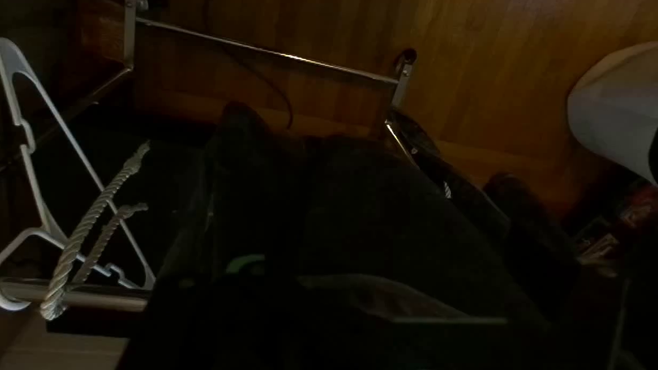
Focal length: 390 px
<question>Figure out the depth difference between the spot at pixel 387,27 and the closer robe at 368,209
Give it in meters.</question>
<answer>It's 0.684 m farther away.</answer>
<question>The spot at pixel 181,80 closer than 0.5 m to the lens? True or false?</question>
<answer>False.</answer>
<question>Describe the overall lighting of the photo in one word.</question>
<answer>Dim</answer>
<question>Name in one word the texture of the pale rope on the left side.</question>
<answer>Twisted</answer>
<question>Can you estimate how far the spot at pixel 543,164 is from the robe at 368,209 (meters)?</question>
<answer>It's about 1.241 m.</answer>
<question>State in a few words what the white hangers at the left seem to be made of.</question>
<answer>White plastic</answer>
